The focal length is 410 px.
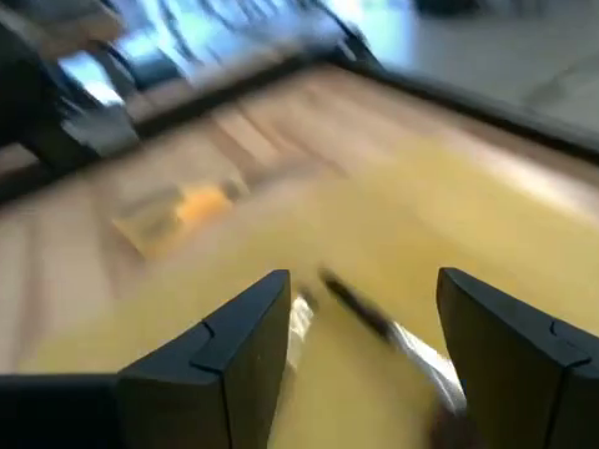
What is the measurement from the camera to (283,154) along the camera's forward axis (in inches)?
17.04

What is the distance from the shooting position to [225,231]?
0.358 meters

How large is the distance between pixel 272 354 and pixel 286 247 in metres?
0.237

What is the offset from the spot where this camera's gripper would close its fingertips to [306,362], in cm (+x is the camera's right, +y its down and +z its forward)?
(-1.6, 6.4, 13.4)

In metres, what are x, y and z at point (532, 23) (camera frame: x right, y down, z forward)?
(1.589, -1.379, 2.621)

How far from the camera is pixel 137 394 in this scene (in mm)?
37

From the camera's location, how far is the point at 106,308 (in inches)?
12.72

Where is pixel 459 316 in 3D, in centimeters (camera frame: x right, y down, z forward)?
(3.6, 2.1, 8.9)

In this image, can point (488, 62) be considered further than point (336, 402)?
Yes

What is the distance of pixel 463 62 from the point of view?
241.7 centimetres

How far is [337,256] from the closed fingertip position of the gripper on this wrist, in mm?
192

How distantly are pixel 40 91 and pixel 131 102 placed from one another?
0.611 ft

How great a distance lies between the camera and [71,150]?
19.49 inches

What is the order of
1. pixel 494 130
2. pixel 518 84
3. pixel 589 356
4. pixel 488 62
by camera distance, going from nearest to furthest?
pixel 589 356
pixel 494 130
pixel 518 84
pixel 488 62

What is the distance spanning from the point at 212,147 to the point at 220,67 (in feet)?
0.769

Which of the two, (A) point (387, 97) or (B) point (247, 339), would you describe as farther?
(A) point (387, 97)

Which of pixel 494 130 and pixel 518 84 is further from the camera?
pixel 518 84

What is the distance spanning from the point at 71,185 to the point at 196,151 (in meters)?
0.154

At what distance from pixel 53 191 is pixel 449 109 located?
18.24 inches

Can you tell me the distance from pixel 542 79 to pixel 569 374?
2.488 m

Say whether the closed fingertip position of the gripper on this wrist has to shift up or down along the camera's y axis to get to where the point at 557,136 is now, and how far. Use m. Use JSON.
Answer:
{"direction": "up", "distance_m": 0.090}

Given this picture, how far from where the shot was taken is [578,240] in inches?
9.90

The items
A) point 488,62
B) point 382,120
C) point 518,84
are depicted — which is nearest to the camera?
point 382,120

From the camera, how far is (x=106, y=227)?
413mm

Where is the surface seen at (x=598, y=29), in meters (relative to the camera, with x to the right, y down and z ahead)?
(1.833, -1.201, 2.315)

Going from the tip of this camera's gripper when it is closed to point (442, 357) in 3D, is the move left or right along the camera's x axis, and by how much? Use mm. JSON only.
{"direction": "right", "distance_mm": 57}

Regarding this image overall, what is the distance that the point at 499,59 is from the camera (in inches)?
92.22
